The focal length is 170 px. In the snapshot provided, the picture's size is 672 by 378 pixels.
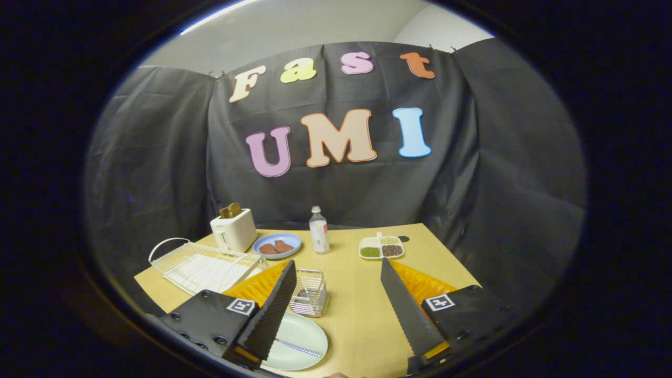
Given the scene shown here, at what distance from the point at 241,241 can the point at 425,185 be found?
862 millimetres

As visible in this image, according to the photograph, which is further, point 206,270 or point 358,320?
point 206,270

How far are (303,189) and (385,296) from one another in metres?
0.720

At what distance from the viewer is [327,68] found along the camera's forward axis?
72.4 centimetres

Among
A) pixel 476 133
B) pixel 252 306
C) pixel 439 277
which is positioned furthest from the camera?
pixel 476 133

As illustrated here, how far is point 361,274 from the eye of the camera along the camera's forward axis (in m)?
0.440

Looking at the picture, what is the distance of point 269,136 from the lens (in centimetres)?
85.6

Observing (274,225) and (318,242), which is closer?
(318,242)

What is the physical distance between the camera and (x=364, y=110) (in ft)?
2.503

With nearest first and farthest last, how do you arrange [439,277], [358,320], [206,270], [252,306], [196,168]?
[252,306], [358,320], [439,277], [206,270], [196,168]

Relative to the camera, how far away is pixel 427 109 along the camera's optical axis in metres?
0.708

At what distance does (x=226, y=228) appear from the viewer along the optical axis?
1.713 ft

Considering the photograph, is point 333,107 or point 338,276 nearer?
point 338,276

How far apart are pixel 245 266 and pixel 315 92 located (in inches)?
38.78

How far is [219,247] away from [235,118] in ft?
2.873

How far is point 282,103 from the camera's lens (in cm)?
80.2

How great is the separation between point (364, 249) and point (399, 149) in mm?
555

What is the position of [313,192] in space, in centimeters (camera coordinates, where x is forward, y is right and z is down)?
(90.3, -14.3, -1.8)

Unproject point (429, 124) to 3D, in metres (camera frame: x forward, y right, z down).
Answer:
(0.719, 0.452, -0.414)

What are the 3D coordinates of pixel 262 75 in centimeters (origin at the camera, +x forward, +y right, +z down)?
(76.3, -51.5, -90.4)

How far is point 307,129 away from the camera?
82.2cm

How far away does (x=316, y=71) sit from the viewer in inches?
28.95

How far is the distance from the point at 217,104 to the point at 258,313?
54.34 inches
